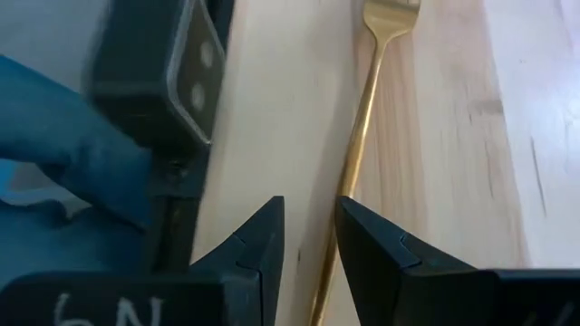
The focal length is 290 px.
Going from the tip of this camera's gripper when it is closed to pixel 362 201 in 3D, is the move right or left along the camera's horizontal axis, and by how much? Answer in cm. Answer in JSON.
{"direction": "right", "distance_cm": 2.1}

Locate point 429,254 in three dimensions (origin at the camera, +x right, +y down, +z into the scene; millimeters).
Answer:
(31, 21, 65)

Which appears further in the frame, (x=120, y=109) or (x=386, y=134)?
(x=386, y=134)

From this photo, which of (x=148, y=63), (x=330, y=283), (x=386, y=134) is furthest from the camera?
(x=386, y=134)

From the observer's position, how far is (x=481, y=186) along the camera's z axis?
0.132 m

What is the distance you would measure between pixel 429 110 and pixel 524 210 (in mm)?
61

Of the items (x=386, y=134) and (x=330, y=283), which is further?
(x=386, y=134)

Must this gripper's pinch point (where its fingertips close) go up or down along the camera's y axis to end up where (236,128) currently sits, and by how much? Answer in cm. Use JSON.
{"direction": "up", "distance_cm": 3.3}

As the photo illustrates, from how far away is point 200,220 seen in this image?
0.399 ft

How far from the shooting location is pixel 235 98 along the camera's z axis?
141 millimetres

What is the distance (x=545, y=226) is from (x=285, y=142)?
0.391 feet

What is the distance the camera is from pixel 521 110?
0.145m

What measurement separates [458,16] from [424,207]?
0.370 feet

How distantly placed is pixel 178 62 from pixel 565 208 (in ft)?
0.557

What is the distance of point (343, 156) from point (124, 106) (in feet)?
0.289

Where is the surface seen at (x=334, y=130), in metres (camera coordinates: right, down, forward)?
(0.021, -0.014, 0.137)

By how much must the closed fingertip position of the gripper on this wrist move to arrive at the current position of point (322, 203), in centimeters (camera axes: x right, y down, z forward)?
(0.4, 0.0, 1.7)

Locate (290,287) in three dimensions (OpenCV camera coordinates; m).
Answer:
(0.001, 0.050, 0.115)

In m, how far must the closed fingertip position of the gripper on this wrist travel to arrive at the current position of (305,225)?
0.016

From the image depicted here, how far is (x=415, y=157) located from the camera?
13.5 centimetres

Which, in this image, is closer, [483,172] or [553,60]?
[483,172]

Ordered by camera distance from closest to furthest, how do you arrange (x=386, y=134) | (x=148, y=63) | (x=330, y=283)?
1. (x=148, y=63)
2. (x=330, y=283)
3. (x=386, y=134)

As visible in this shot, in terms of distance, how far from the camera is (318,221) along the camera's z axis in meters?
0.124

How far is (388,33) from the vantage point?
0.145 m

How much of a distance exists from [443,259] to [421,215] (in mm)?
67

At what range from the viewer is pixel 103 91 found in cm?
8.1

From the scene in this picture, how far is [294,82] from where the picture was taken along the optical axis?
0.475ft
